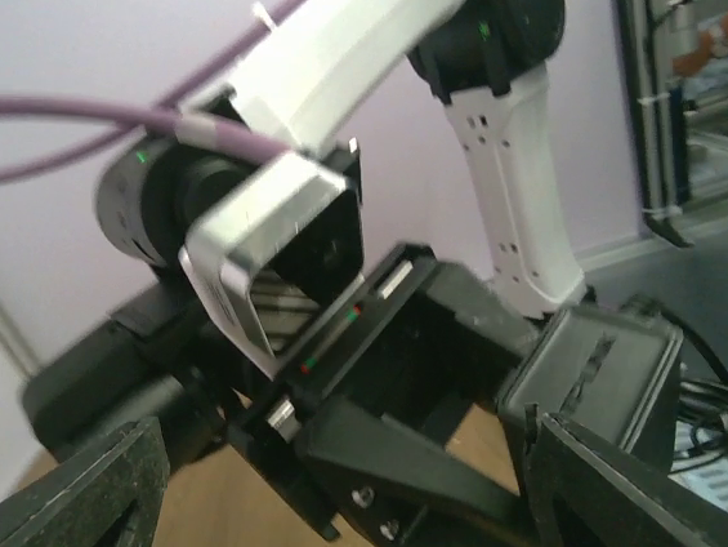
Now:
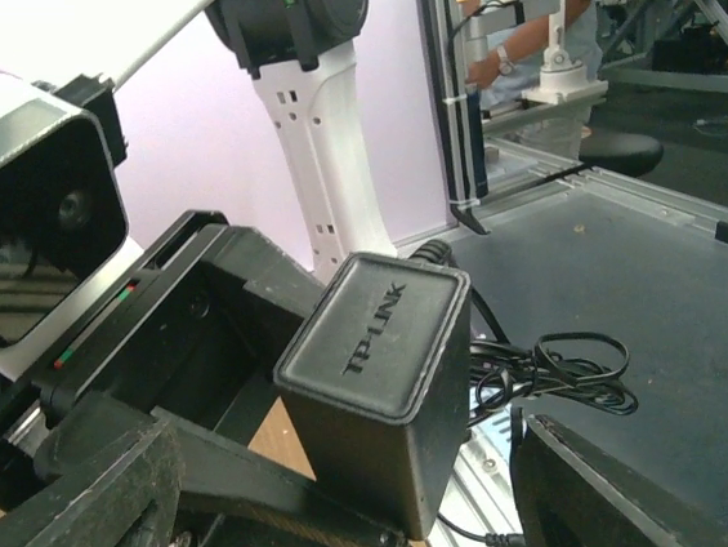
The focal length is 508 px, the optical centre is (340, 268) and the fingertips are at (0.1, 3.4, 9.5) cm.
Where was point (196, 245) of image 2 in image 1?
[412, 277]
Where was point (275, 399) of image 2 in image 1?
[466, 414]
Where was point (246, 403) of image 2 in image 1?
[444, 415]
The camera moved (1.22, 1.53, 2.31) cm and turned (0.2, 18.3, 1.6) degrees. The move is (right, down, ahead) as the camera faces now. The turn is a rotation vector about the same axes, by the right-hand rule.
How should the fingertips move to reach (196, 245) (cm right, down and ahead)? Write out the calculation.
Same point in image 1: (412, 277)
Lens distortion: small
Corrected for the turn = (412, 277) rotated by (-0.2, -18.3, -1.6) degrees = (249, 279)
Parallax in x = 249 - 196 = 53 px
Pixels from centre = 249 - 340 = -91 px
Depth = (focal length · move right - pixels from centre · move ahead) / parallax = (508 · 1.22 - (-91) · 2.31) / 53 = (619.76 - (-210.21)) / 53 = 829.97 / 53 = 15.7 cm
Right of the camera = (x - centre x) · depth / focal length = (196 - 340) · 15.7 / 508 = -4.5 cm
Down from the camera = (y - centre y) · depth / focal length = (245 - 268) · 15.7 / 508 = -0.7 cm
From the fingertips = (right, down, depth) - fingertips = (-4.5, -0.7, 15.7) - (0.1, 3.4, 9.5) = (-4.6, -4.1, 6.2) cm
Would closing now pinch that exact spot? no
